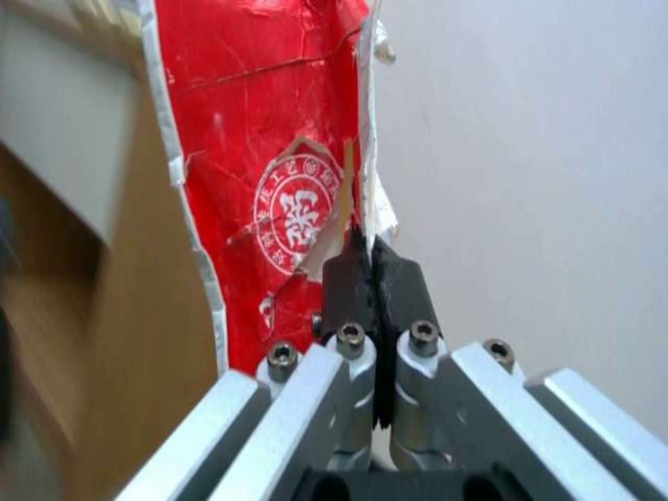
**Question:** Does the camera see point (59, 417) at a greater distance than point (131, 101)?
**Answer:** yes

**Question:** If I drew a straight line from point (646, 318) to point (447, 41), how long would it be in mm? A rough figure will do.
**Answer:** 431

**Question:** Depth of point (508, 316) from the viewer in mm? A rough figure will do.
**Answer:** 546

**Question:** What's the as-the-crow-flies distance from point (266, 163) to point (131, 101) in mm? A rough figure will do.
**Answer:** 283

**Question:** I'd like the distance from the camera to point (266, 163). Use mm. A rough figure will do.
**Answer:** 163

